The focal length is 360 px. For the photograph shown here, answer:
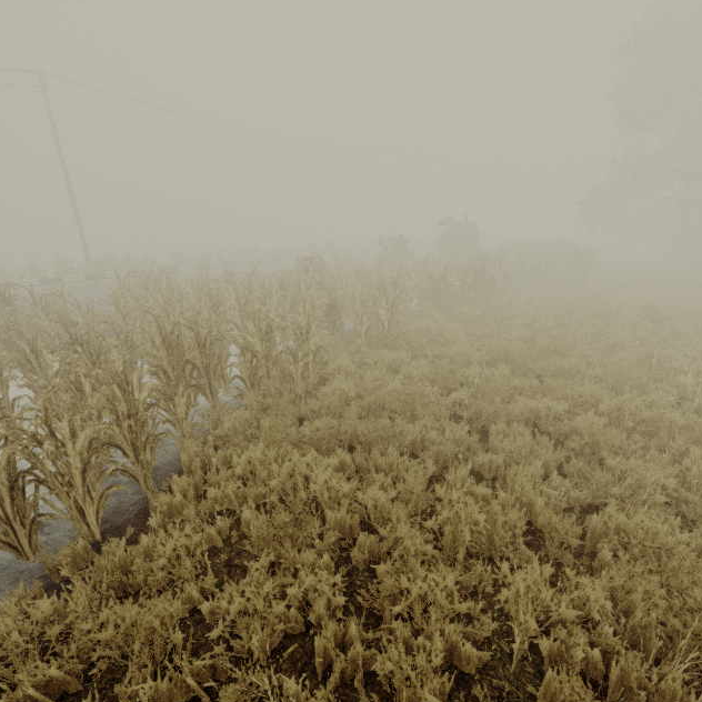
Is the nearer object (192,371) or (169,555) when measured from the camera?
(169,555)

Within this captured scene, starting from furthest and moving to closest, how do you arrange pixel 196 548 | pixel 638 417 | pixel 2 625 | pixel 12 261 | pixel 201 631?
pixel 12 261, pixel 638 417, pixel 196 548, pixel 201 631, pixel 2 625

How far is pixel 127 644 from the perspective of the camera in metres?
2.81

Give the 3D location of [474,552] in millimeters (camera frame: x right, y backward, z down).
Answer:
(1242, -3560, 2018)

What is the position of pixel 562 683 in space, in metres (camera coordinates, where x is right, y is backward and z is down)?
(1.40, -2.36, 2.21)

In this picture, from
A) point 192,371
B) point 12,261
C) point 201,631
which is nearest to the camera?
point 201,631

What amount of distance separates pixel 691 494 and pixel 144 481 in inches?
255

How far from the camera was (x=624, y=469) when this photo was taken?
441cm

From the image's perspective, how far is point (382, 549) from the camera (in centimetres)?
343

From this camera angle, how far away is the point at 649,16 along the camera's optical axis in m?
22.9

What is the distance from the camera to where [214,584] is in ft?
11.2

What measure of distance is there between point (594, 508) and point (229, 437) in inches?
194

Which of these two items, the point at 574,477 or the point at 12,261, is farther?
the point at 12,261

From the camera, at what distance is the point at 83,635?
2.81m

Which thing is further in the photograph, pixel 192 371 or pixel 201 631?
pixel 192 371

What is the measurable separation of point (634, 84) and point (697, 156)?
576 centimetres

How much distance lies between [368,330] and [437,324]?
213 cm

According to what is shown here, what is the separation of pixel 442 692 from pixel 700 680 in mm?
1842

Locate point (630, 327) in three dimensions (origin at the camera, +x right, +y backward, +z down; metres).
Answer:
(7.40, -9.38, -0.63)

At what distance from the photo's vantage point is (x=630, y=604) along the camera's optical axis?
2.82 metres

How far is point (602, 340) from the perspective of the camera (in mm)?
8267

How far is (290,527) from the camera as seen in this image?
345cm
